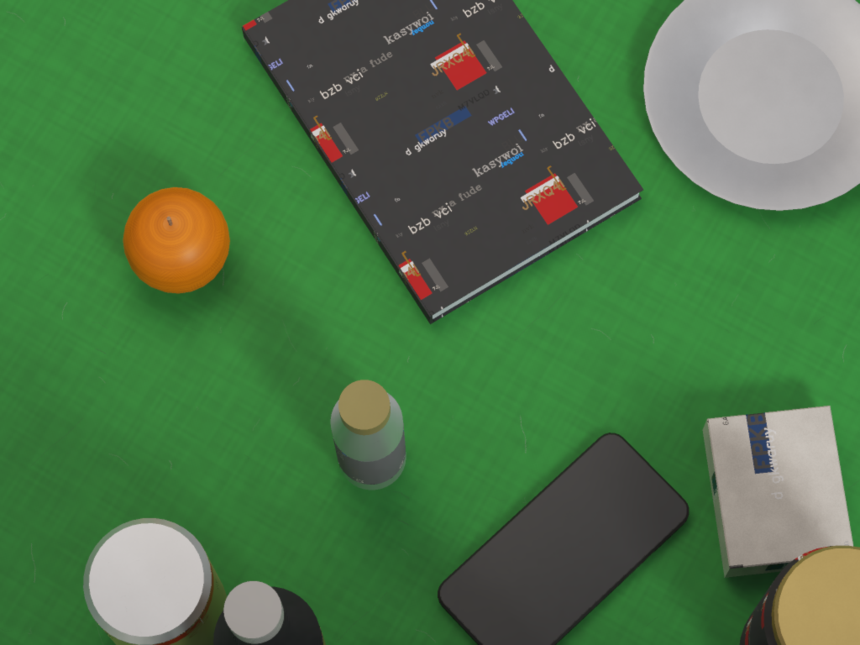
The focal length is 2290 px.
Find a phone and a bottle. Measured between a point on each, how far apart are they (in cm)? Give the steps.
Phone: pixel (565, 548), depth ≈ 142.2 cm
Bottle: pixel (369, 435), depth ≈ 134.2 cm
Difference across the image ≈ 14.1 cm
Depth difference = 142.2 − 134.2 = 8.0 cm
Straight-line distance = √(difference across the image² + depth difference²) = √(14.1² + 8.0²) = 16.2 cm
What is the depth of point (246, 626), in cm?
118.5
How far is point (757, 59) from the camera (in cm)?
152.3
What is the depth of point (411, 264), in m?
1.469
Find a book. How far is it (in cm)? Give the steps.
Location: (444, 134)
Edge pixels: (336, 180), (543, 46)
Span in pixels = √((543 − 336)² + (180 − 46)²) = 247 px
True span ≈ 16.5 cm
Depth = focal length × true span / span in pixels = 2290 × 16.5 / 247 = 153.0 cm
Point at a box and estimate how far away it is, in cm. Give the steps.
Location: (775, 488)
Edge pixels: (713, 499), (841, 480)
Span in pixels = √((841 − 713)² + (499 − 480)²) = 129 px
True span ≈ 8.0 cm
Depth = focal length × true span / span in pixels = 2290 × 8.0 / 129 = 142.0 cm
